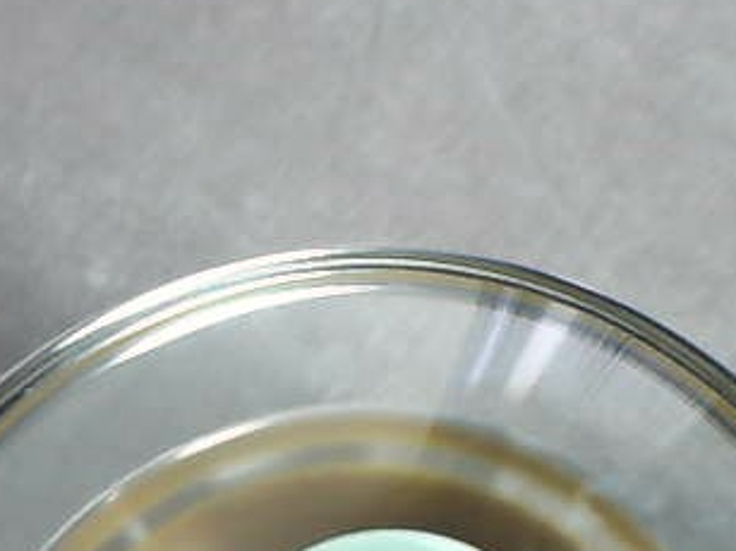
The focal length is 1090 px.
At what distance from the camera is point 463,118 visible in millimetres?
441

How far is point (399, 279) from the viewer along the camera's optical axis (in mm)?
179

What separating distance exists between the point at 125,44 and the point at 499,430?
324 mm

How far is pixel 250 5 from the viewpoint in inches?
18.37

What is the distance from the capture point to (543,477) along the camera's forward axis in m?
0.170

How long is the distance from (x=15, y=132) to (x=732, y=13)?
29.7 cm

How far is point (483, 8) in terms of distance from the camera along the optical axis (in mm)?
470

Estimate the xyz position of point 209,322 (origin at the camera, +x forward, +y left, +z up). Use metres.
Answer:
(0.176, 0.025, -0.008)

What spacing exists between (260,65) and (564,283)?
0.966ft

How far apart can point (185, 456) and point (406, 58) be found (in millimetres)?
312

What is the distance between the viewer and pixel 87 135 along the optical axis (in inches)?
16.94

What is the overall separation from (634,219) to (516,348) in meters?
0.253

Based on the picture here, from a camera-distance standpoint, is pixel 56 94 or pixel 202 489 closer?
pixel 202 489

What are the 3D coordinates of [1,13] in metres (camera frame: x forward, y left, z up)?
(0.460, 0.147, 0.105)

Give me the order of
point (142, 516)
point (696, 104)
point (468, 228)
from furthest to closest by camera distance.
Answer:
1. point (696, 104)
2. point (468, 228)
3. point (142, 516)

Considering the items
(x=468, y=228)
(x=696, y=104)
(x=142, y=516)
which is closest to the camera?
(x=142, y=516)

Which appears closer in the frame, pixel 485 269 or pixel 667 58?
pixel 485 269

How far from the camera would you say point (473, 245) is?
1.347 ft

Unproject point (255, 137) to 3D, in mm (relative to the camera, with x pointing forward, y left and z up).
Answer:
(433, 44, 53)

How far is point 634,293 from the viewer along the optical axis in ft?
1.317

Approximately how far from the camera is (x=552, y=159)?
43.1cm

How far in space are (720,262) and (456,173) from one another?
106 millimetres

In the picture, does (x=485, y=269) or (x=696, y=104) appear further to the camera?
(x=696, y=104)
